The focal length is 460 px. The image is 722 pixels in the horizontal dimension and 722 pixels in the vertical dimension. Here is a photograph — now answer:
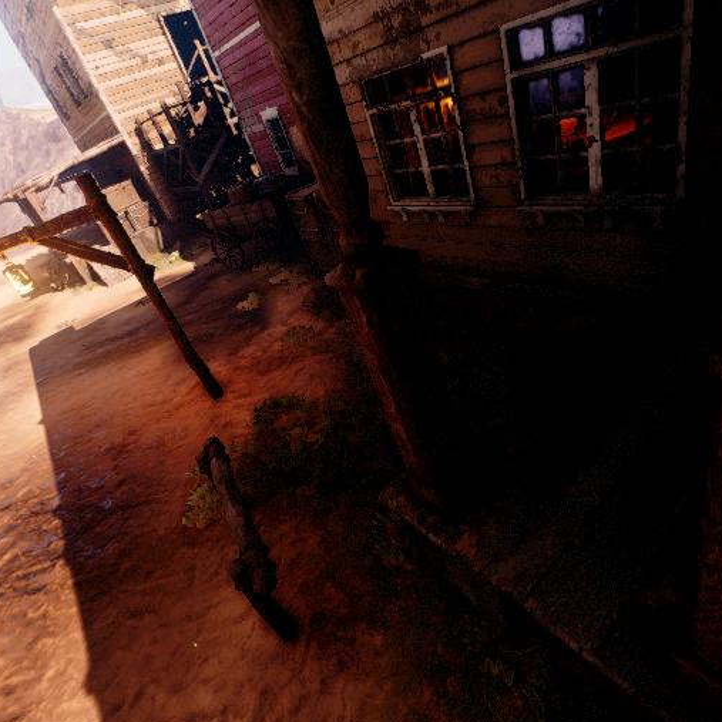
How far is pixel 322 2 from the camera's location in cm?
505

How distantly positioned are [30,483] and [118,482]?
71.4 inches

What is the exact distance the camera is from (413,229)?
596cm

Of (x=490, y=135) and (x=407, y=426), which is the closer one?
(x=407, y=426)

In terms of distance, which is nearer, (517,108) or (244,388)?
(517,108)

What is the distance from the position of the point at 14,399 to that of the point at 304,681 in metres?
9.84

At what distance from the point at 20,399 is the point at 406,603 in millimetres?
9996

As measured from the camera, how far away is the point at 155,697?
11.7 feet

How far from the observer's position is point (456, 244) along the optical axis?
18.1 feet

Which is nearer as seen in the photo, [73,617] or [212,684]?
[212,684]

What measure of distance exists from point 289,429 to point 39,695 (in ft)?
10.8

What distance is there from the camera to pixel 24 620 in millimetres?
4679

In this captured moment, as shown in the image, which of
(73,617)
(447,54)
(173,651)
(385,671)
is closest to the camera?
(385,671)

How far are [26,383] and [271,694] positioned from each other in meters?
10.3

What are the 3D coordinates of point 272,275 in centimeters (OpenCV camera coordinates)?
(-219, -214, 1150)

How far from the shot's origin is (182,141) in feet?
48.5

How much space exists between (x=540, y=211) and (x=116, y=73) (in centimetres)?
1832

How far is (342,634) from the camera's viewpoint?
3.46 meters

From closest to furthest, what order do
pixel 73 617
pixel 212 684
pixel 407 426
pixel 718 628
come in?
pixel 718 628 → pixel 407 426 → pixel 212 684 → pixel 73 617

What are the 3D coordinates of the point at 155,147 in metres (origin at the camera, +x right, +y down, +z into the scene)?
(-7.82, -8.19, 17.84)

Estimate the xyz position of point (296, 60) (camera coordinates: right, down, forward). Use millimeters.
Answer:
(-233, -1104, 1692)

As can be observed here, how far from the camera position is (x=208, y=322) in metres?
10.2

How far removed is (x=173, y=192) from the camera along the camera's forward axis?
17997mm
